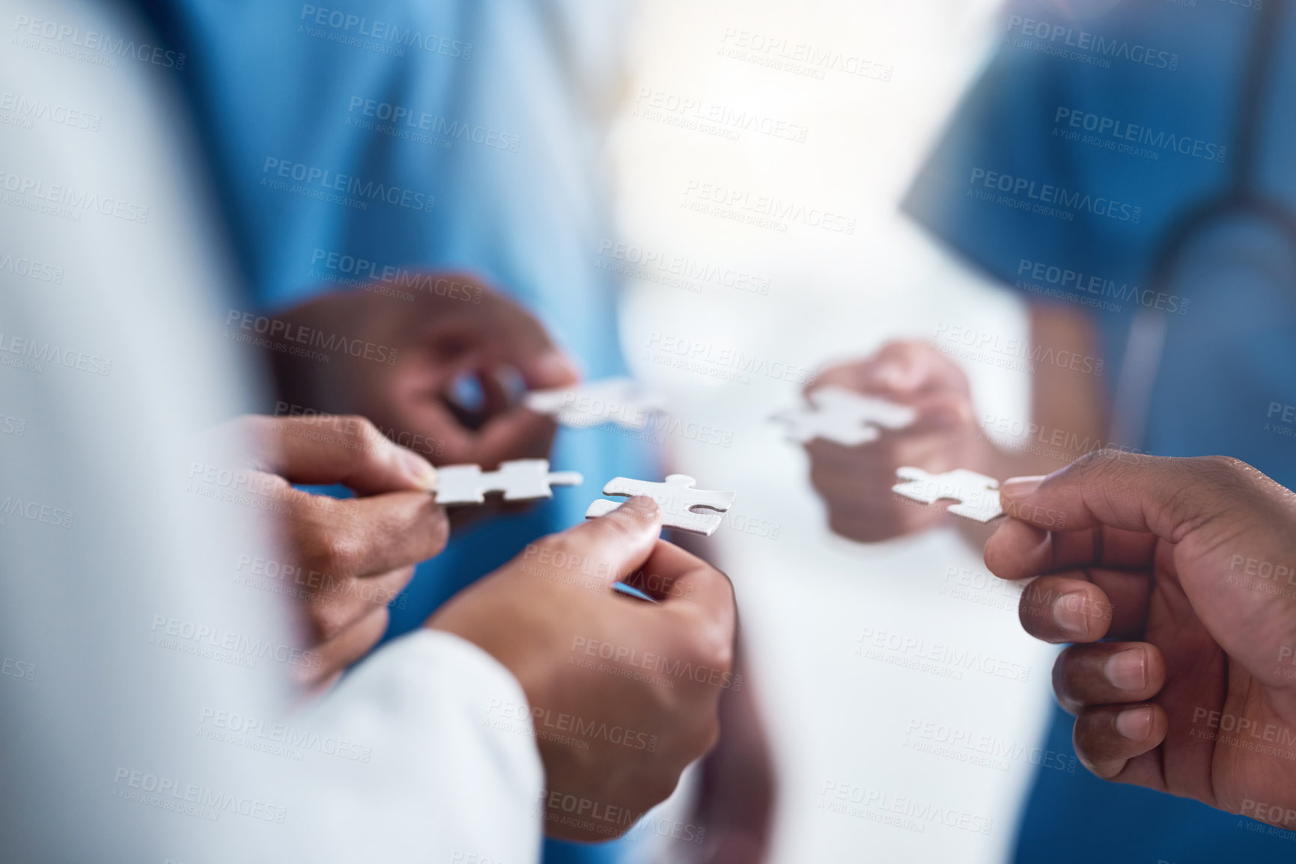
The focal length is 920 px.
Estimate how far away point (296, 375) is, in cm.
31.0
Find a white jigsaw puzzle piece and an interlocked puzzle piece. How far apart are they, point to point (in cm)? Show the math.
White jigsaw puzzle piece: pixel (501, 481), depth: about 27.0 cm
Interlocked puzzle piece: pixel (670, 502), depth: about 25.5 cm
Difference in the image plane: about 5.0 cm
Depth difference = 27.0 - 25.5 = 1.5 cm
Straight-line distance = sqrt(difference in the image plane^2 + depth difference^2) = sqrt(5.0^2 + 1.5^2) = 5.2 cm
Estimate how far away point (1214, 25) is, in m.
0.361
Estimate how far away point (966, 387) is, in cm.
34.5
